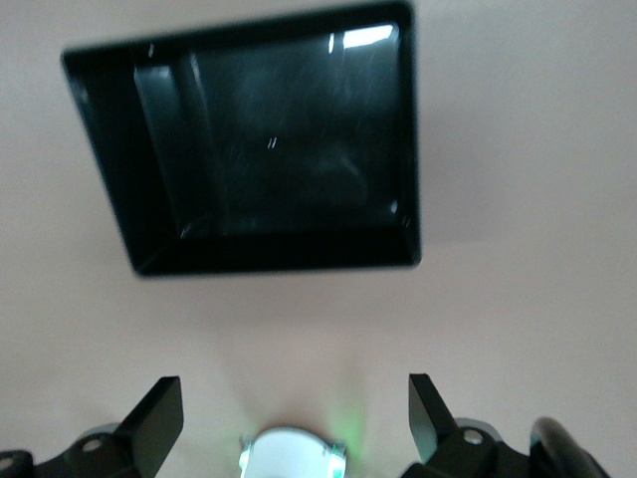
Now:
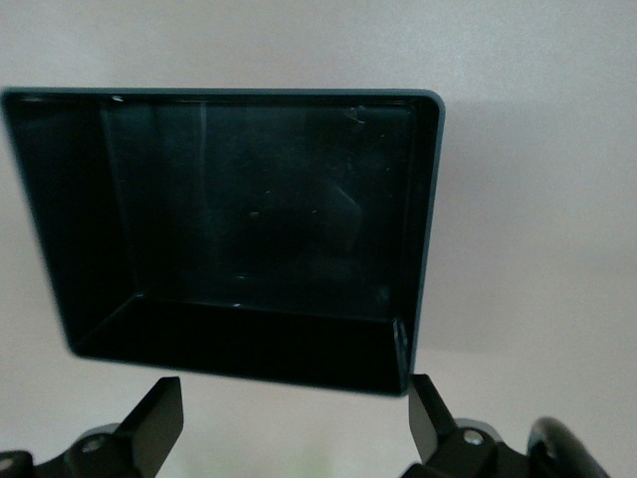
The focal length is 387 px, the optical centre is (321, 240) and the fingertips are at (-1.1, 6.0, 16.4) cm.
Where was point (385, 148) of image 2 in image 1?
[376, 67]
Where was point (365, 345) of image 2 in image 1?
[379, 239]
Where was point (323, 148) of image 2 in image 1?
[325, 75]
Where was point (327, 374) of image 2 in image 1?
[351, 260]
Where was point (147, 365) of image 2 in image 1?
[202, 274]
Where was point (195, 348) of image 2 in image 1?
[238, 258]
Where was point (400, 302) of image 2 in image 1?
[405, 200]
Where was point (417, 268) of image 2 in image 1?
[414, 152]
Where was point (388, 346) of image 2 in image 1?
[398, 235]
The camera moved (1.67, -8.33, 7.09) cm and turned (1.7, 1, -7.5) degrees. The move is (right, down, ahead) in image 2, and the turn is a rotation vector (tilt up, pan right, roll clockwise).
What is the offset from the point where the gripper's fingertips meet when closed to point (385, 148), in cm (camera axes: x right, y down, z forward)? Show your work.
Match in image 1: (376, 67)
Lens distortion: small
With the camera's turn undone = (376, 67) rotated by (-1.7, -1, 7.5) degrees = (390, 89)
Parallax in y = 89 - 148 = -59 px
Pixels from centre = 89 - 240 = -151 px
Depth = (focal length · move down - pixels from centre · move ahead) / parallax = (387 · (-8.33) - (-151) · 7.09) / (-59) = (-3223.71 - (-1070.59)) / (-59) = -2153.12 / (-59) = 36.5 cm
Right of the camera = (x - centre x) · depth / focal length = (385 - 321) · 36.5 / 387 = 6.0 cm
Down from the camera = (y - centre y) · depth / focal length = (148 - 240) · 36.5 / 387 = -8.7 cm
From the fingertips = (right, down, depth) - fingertips = (6.0, -8.7, 36.5) - (-1.1, 6.0, 16.4) = (7.1, -14.7, 20.1) cm
Is that point where the fingertips would close? no
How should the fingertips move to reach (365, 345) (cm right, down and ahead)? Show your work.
Match in image 1: (379, 239)
Lens distortion: small
With the camera's turn undone = (379, 239) rotated by (-1.7, -1, 7.5) degrees = (371, 258)
Parallax in y = 258 - 345 = -87 px
Pixels from centre = 258 - 240 = 18 px
Depth = (focal length · move down - pixels from centre · move ahead) / parallax = (387 · (-8.33) - 18 · 7.09) / (-87) = (-3223.71 - 127.62) / (-87) = -3351.33 / (-87) = 38.5 cm
Right of the camera = (x - centre x) · depth / focal length = (365 - 321) · 38.5 / 387 = 4.4 cm
Down from the camera = (y - centre y) · depth / focal length = (345 - 240) · 38.5 / 387 = 10.4 cm
From the fingertips = (right, down, depth) - fingertips = (4.4, 10.4, 38.5) - (-1.1, 6.0, 16.4) = (5.5, 4.4, 22.1) cm
Is that point where the fingertips would close? no
